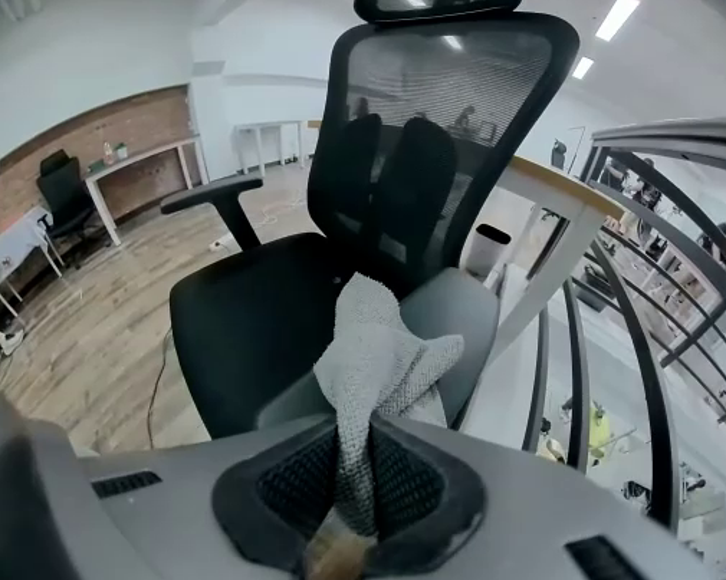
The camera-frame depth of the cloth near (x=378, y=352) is 10.8 cm.
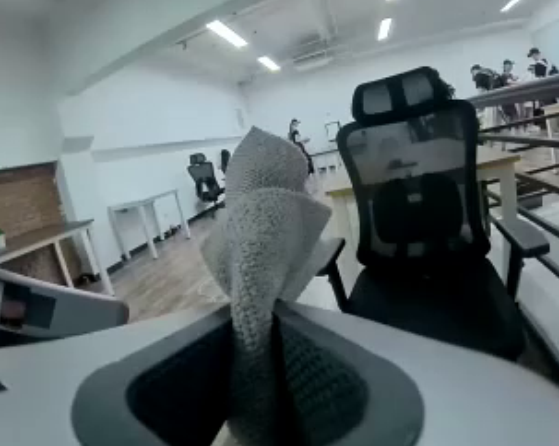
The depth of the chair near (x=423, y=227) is 95.4 cm.
